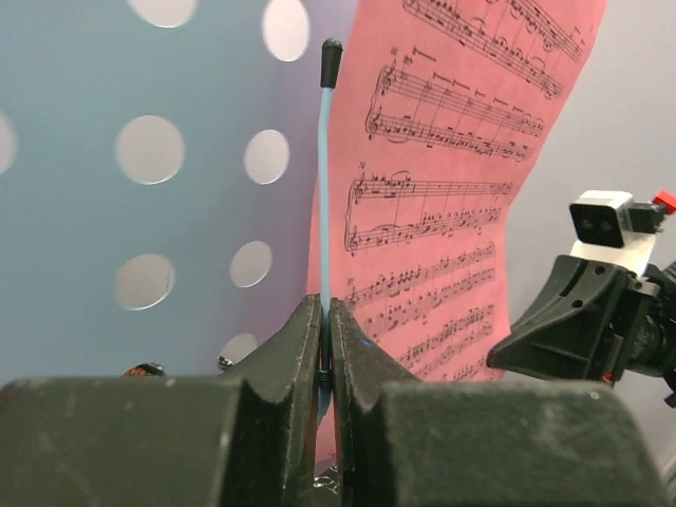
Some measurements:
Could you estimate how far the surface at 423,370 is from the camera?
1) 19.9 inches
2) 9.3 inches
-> 2)
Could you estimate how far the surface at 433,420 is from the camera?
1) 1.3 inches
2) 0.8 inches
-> 1)
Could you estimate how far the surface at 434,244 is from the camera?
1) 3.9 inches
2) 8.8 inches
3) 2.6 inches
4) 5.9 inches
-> 2)
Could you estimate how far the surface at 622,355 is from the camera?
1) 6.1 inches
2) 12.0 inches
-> 2)
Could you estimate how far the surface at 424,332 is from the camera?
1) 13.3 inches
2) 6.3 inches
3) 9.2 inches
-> 3)
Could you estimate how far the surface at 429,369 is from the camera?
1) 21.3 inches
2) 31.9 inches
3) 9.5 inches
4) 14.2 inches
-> 3)
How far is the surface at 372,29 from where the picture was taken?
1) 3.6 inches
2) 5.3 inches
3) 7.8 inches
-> 2)
